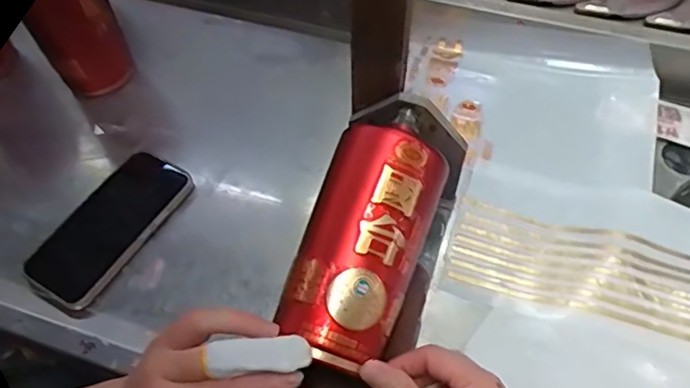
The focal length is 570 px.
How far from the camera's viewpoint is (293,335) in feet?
1.168

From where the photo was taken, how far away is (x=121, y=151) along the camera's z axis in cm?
57.1

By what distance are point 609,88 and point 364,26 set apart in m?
0.323

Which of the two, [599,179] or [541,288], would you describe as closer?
[541,288]

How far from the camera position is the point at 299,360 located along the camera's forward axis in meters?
0.346

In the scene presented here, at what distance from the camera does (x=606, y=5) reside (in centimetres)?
63.2

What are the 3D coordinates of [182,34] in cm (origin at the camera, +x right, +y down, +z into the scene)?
(-20.6, -20.3, 72.5)

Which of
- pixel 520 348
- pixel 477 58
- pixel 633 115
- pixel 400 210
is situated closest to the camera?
pixel 400 210

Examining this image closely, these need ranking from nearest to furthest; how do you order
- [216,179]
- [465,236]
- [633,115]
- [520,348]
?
[520,348] → [465,236] → [633,115] → [216,179]

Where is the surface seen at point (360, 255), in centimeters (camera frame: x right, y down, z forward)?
(1.0, 4.0, 37.2)

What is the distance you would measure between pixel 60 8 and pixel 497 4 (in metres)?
0.452

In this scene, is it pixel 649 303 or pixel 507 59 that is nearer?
pixel 649 303

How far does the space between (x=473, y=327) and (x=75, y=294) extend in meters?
0.331

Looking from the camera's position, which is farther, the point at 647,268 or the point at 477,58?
the point at 477,58

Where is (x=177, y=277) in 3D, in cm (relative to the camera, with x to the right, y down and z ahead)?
(-14.7, 7.4, 50.3)

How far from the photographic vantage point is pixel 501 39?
0.622m

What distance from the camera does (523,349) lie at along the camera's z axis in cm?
45.4

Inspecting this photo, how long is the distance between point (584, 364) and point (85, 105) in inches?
22.37

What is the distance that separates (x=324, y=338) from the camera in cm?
35.9

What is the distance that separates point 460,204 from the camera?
0.534 meters

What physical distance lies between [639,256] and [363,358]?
280 mm

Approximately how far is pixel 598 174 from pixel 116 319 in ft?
1.498

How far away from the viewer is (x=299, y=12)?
0.723m
